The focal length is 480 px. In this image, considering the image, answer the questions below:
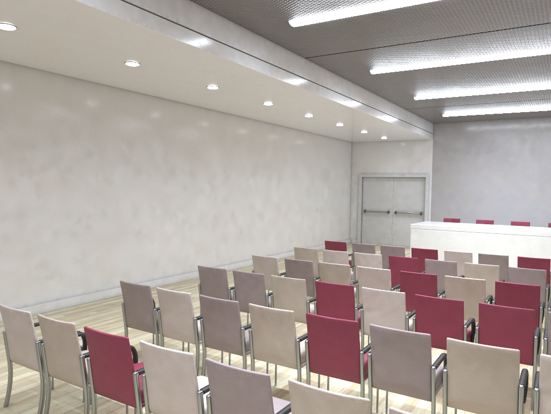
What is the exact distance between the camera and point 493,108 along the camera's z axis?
12118mm

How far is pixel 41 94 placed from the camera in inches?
271

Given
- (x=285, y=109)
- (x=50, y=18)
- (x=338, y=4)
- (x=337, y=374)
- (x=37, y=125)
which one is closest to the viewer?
(x=337, y=374)

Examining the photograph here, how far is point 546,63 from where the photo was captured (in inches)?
308

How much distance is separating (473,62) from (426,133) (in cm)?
697

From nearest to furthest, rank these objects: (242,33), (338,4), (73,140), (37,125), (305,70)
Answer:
(338,4) → (242,33) → (37,125) → (73,140) → (305,70)

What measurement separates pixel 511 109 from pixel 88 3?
1108 cm

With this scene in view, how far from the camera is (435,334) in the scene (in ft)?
14.9

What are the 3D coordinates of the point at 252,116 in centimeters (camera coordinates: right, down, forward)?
(-53, -208, 1088)

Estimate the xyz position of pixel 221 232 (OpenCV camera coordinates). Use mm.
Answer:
(-1197, 556, 10559)

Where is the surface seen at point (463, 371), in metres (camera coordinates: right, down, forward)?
(1.27, 1.10, 3.23)

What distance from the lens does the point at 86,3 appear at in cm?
430

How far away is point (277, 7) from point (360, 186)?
37.2 feet

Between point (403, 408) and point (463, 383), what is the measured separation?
1.06 m

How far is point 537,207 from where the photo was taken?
538 inches

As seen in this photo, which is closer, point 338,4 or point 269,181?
point 338,4

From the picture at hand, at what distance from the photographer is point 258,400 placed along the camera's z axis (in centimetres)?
261

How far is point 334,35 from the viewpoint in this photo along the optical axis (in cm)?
660

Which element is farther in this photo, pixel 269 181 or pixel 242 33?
pixel 269 181

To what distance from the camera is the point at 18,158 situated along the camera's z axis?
663 cm

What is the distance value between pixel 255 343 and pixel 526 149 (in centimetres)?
1249

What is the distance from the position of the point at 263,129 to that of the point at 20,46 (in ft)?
22.3

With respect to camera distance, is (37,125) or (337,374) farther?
(37,125)
